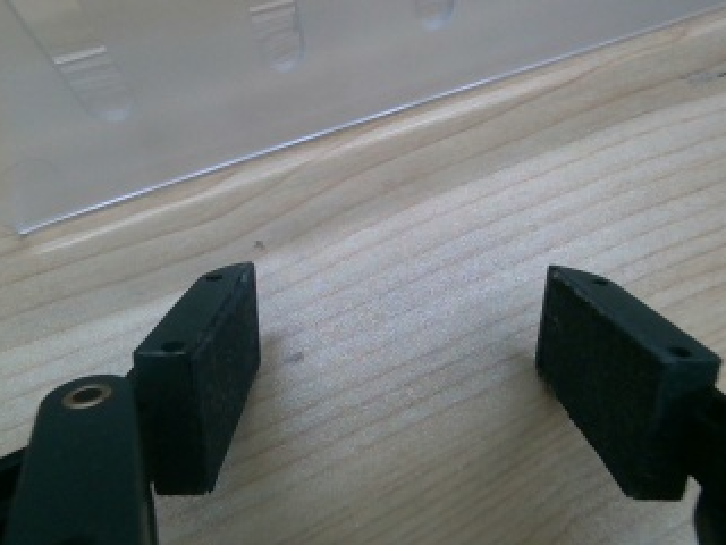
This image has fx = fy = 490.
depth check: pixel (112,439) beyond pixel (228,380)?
no
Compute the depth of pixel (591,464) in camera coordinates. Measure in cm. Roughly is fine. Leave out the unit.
12
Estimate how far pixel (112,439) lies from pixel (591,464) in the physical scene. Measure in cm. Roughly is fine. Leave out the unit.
11
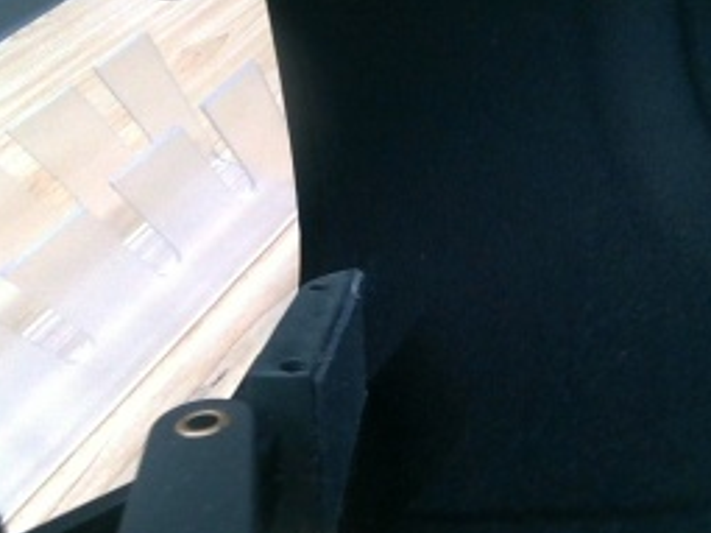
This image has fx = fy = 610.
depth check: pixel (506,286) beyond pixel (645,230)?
yes
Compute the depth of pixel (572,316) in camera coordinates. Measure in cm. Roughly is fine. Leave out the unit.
11
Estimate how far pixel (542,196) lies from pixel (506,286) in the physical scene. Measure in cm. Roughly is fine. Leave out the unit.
2
